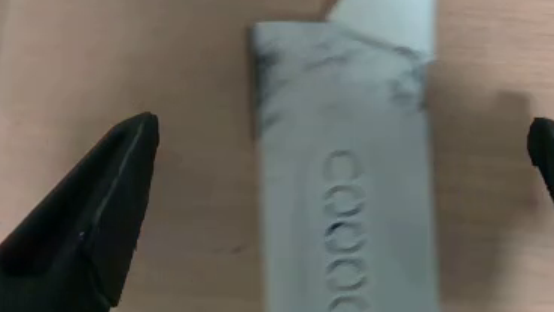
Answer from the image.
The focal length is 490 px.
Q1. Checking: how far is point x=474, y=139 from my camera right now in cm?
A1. 15.5 centimetres.

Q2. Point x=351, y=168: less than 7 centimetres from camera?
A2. No.

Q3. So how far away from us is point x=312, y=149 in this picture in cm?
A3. 14.3 centimetres.

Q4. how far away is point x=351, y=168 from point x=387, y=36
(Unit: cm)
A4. 4.2 centimetres.

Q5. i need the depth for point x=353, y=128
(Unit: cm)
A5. 14.3 centimetres.

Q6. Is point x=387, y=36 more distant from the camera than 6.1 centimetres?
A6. Yes.

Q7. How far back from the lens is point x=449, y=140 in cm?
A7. 15.5 centimetres.

